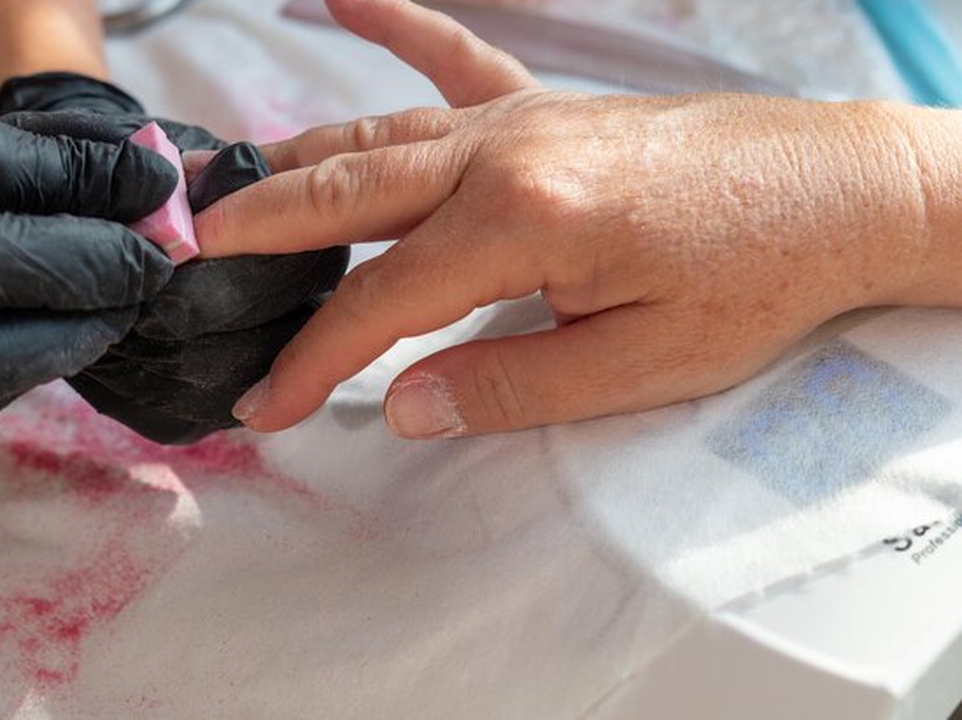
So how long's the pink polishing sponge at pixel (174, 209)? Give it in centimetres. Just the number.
3.6

